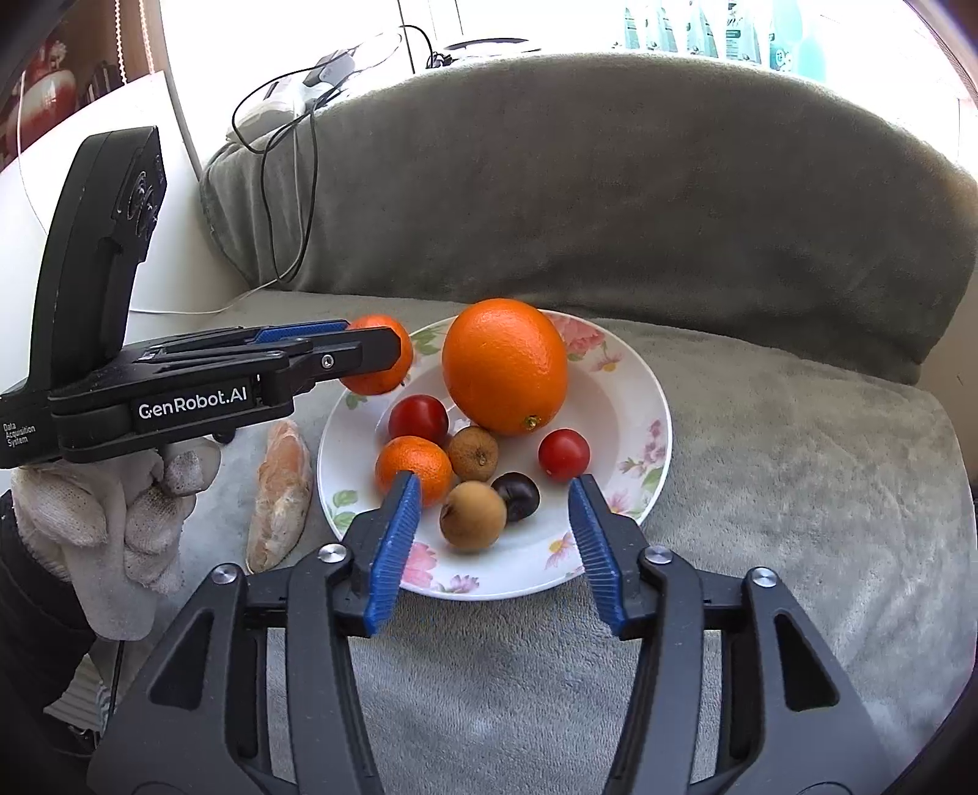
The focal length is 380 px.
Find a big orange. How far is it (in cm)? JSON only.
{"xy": [504, 357], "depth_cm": 17.0}
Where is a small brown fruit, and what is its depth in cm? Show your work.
Pixel: (474, 512)
Edge pixels: (445, 502), (500, 532)
Apparent size = sqrt((500 - 445)**2 + (532 - 502)**2) = 63 px
Real size ~ 2.7 cm
Depth = focal length * real size / apparent size = 380 * 2.7 / 63 = 16.3 cm
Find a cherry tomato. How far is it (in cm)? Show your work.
Pixel: (565, 454)
Edge pixels: (541, 466), (587, 443)
Apparent size = sqrt((587 - 541)**2 + (466 - 443)**2) = 51 px
Real size ~ 2.4 cm
Depth = focal length * real size / apparent size = 380 * 2.4 / 51 = 17.9 cm
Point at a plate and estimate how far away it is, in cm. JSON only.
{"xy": [616, 404], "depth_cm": 18.9}
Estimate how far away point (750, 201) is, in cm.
17.8
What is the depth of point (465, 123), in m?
0.22
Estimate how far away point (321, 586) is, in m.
0.06
